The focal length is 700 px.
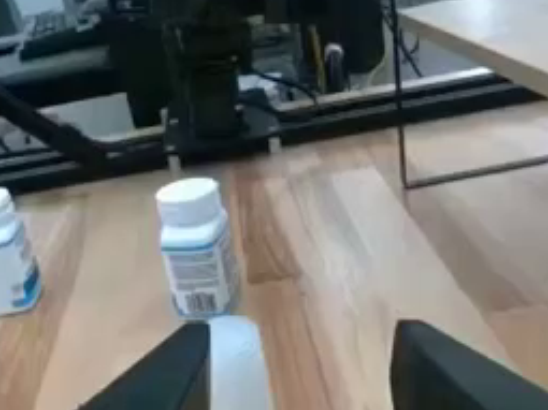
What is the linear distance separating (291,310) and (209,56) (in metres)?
0.34

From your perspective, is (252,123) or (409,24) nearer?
(409,24)

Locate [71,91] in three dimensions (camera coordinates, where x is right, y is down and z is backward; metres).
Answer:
(-0.333, -0.187, -1.141)

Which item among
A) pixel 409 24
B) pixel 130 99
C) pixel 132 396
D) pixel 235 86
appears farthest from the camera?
pixel 130 99

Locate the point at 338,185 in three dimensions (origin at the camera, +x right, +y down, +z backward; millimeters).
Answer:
(56, -17, -627)

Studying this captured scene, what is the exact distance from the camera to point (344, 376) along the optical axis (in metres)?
0.38

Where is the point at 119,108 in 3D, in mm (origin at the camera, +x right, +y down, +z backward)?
(-241, -149, -1080)

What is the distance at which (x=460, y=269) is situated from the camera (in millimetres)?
466

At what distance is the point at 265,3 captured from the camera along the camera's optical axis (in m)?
0.56

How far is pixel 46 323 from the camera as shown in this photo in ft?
1.58

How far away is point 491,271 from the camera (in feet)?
1.50

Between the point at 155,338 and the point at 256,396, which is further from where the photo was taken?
the point at 155,338

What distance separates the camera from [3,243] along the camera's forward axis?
47.8cm

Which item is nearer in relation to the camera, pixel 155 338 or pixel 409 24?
pixel 155 338

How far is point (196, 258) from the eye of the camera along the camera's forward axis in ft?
1.41

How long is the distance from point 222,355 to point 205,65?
17.77 inches

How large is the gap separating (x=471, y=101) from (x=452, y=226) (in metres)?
0.30

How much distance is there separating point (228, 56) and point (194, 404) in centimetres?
65.1

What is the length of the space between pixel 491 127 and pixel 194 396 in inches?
26.22

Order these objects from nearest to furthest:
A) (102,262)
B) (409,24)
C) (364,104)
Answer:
(409,24)
(102,262)
(364,104)

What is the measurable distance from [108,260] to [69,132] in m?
0.24

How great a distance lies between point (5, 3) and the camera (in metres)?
3.45

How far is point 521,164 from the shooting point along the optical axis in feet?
1.98
